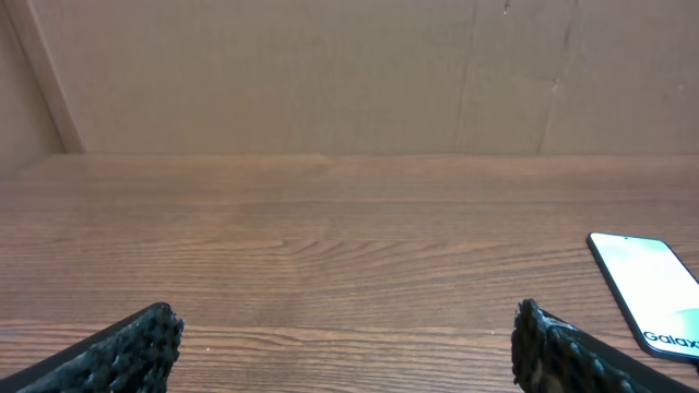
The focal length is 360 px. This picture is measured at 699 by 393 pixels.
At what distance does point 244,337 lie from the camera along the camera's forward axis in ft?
0.96

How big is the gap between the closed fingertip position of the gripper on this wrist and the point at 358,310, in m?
0.23

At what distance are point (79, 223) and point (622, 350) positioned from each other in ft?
1.94

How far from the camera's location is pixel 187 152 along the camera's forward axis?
0.64m

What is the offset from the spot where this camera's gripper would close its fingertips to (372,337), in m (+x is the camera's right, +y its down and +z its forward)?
(0.019, 0.082, 0.195)

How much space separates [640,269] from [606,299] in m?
0.06

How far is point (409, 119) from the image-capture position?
59.5 cm

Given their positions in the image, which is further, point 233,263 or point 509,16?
point 509,16

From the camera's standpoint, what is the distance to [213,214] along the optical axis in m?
0.46

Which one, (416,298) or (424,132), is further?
(424,132)

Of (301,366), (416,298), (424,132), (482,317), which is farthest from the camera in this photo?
(424,132)

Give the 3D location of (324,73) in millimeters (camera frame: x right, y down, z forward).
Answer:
(-41, -196, 564)

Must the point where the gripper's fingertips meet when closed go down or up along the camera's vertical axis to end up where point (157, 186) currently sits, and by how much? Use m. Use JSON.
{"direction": "up", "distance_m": 0.050}

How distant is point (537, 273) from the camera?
13.88 inches

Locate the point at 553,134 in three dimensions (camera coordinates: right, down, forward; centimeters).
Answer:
(34.5, -10.6, 60.0)

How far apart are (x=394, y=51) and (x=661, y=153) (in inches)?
19.31

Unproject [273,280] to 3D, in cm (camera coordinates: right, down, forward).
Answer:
(-7.6, 8.2, 35.1)

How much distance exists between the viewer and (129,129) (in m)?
0.62

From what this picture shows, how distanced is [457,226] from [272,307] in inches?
9.18

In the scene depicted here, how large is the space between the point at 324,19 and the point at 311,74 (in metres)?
0.08

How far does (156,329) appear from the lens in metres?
0.09

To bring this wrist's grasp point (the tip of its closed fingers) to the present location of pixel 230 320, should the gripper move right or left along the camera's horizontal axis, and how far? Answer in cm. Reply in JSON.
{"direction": "left", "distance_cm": 10.3}

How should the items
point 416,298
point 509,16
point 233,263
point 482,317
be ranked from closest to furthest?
point 482,317 → point 416,298 → point 233,263 → point 509,16

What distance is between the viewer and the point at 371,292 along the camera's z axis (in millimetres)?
336

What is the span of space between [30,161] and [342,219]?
1.929ft

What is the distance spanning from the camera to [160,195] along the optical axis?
1.648ft
